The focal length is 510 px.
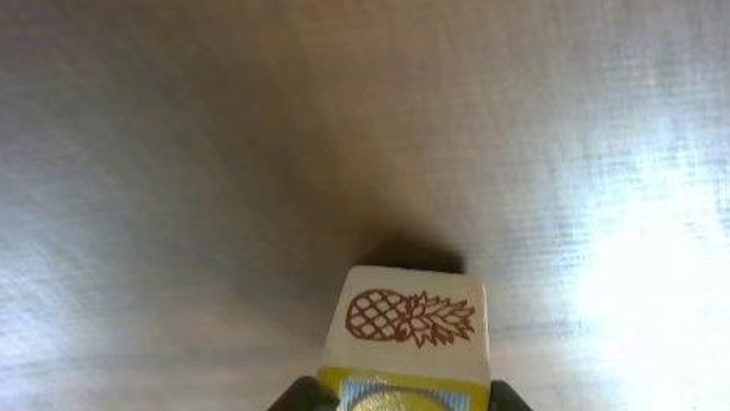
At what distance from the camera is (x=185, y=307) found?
118 mm

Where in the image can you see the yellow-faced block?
[407, 369]

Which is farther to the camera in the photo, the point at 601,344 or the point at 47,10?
the point at 601,344

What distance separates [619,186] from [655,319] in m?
0.043

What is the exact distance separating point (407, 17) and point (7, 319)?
0.364ft

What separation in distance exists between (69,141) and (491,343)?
0.103 m

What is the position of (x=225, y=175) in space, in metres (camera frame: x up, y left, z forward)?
(0.006, 0.027, 0.102)

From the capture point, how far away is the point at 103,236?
0.109 m

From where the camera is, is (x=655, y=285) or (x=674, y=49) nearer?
(x=674, y=49)

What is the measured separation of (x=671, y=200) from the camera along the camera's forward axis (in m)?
0.106

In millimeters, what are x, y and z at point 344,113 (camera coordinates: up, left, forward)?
(17, 4, 96)

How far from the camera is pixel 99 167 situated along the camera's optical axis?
101mm

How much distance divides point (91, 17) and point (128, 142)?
0.87 inches

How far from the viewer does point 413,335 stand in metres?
0.089

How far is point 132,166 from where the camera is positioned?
10.1 cm

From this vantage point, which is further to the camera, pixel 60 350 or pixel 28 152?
pixel 60 350

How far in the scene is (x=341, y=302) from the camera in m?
0.096

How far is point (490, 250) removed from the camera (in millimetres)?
112
